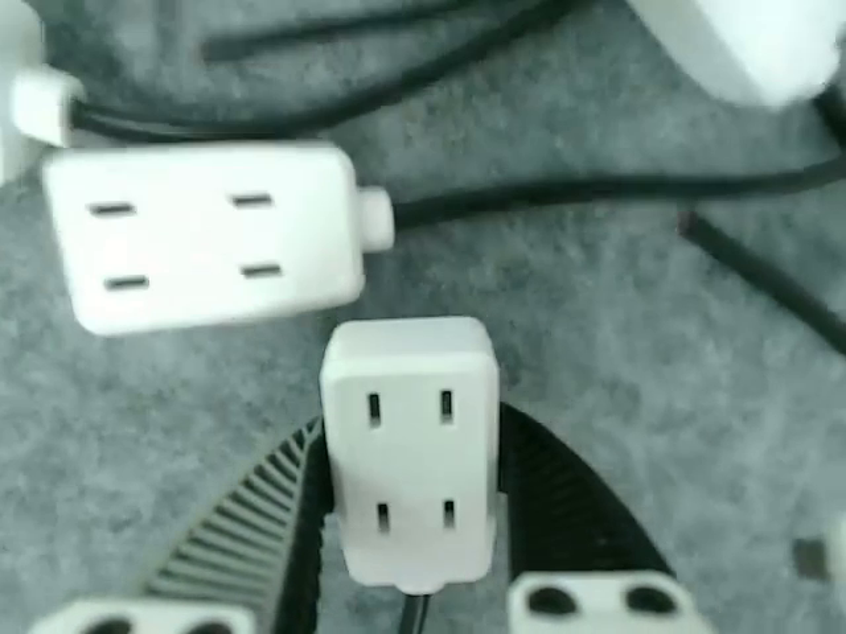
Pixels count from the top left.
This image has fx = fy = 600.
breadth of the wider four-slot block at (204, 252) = 3.1 centimetres
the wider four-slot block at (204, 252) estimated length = 5.6 centimetres
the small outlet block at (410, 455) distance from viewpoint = 10.5 centimetres
